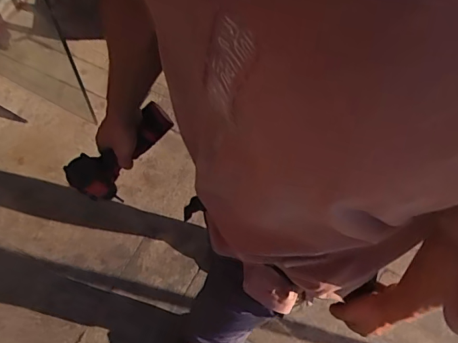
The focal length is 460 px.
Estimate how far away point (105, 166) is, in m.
0.767
